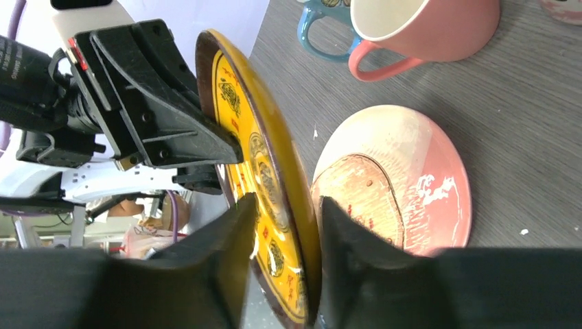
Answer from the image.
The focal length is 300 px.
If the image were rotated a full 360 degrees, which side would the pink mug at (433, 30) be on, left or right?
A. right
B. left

A. right

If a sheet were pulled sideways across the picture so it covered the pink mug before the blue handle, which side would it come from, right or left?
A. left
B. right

B. right

